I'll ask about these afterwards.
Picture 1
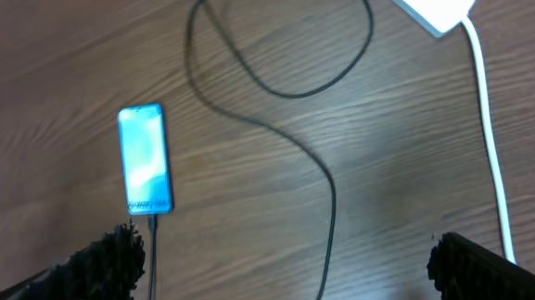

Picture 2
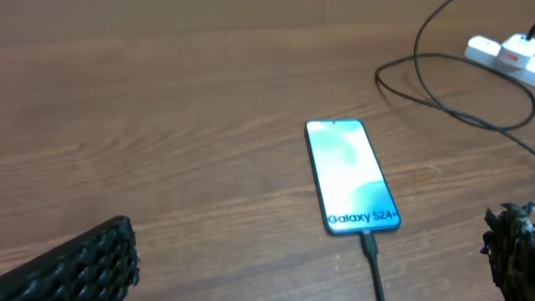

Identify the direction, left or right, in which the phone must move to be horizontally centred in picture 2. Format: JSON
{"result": "left"}
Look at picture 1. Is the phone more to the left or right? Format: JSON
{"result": "left"}
